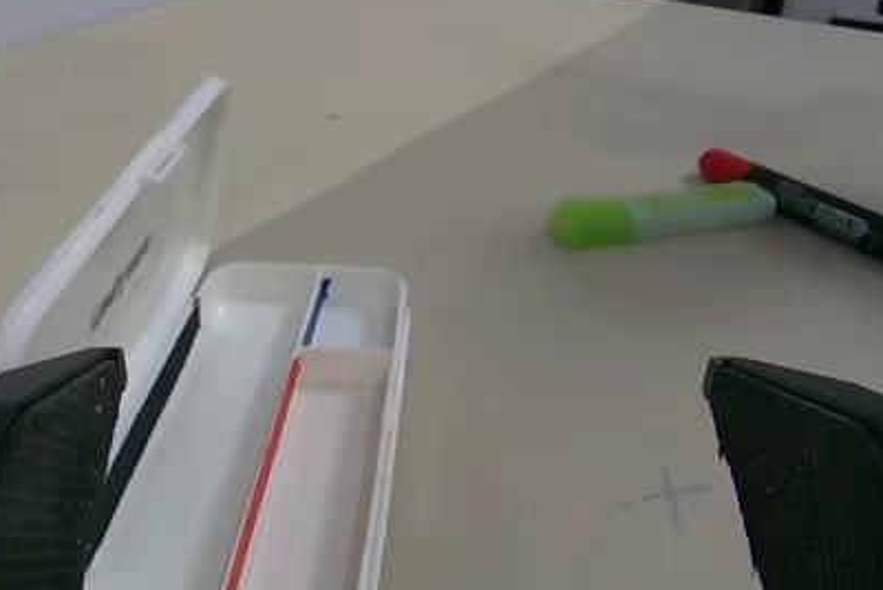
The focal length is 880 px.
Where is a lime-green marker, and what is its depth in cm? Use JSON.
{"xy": [583, 224], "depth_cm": 39.0}
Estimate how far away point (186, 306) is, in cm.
31.5
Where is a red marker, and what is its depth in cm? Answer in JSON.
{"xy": [881, 237], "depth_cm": 36.7}
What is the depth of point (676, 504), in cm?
25.6
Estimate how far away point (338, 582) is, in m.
0.234
